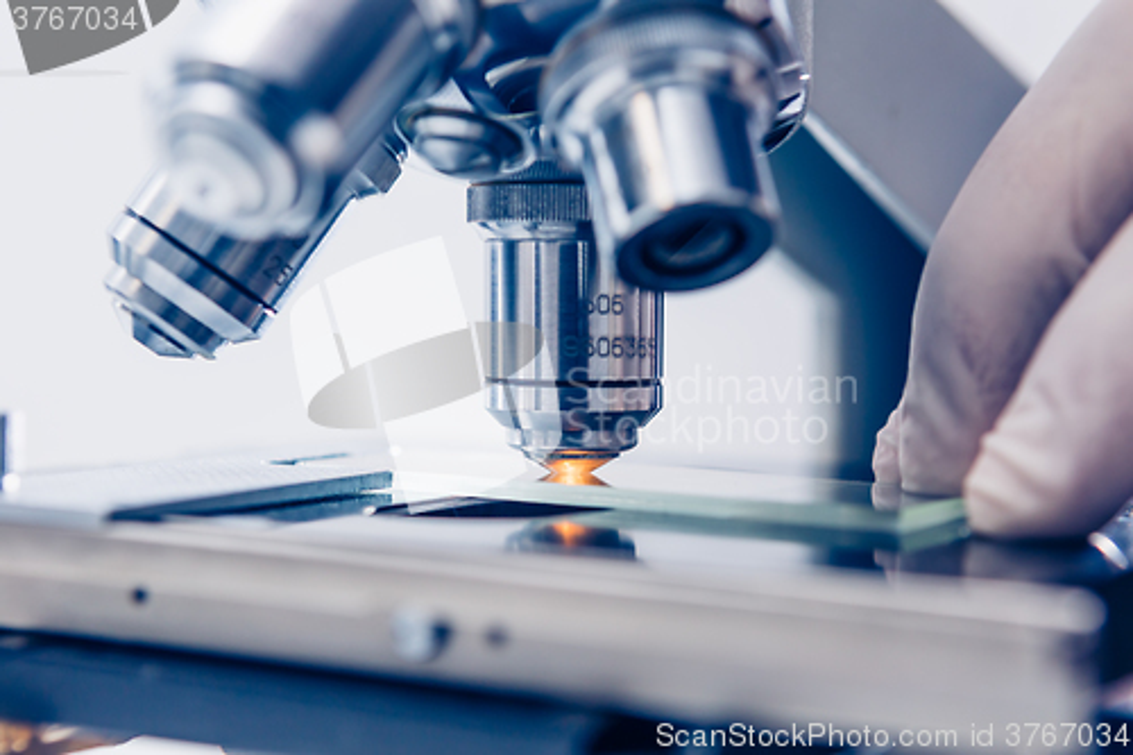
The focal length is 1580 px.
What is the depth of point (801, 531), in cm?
15.9
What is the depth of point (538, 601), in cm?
14.3
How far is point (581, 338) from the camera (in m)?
0.191
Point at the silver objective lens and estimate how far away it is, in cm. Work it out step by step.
Position in the image: (567, 323)
Edge pixels: (522, 173), (601, 459)
Span in pixels = sqrt((601 - 522)^2 + (459 - 173)^2) = 297 px
True span: about 3.6 cm
Distance from the camera = focal length * true span / span in pixels = 1580 * 3.6 / 297 = 19.2 cm
